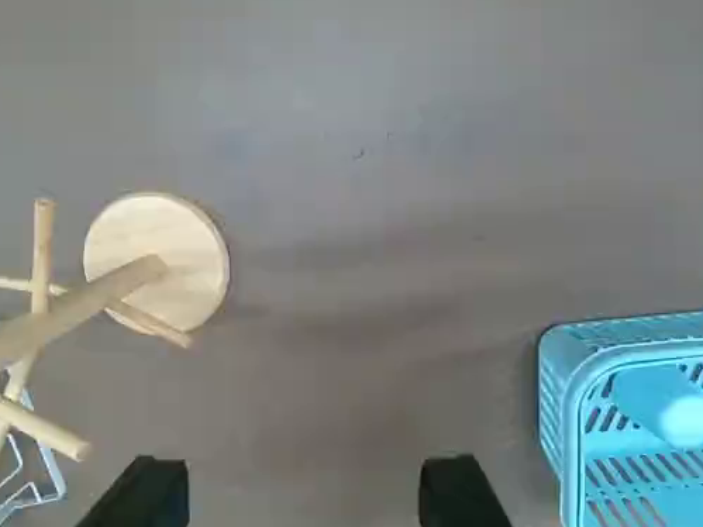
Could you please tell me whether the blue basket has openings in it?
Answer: Yes, the blue basket has many slots in it.
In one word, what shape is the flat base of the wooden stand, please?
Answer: Round
How far does the blue cup near x=669, y=406 lie from the point of view of this shot?
Answer: 50.7 cm.
Quick one: depth of pixel x=321, y=360?
Answer: 58.2 cm.
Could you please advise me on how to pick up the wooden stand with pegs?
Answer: Grip its central post gently.
Can you tell how far pixel x=16, y=64 is from the camera?
Answer: 52.3 cm.
Between pixel x=655, y=402 and the blue cup near x=669, y=406, how far is it?
Answer: 1.8 cm.
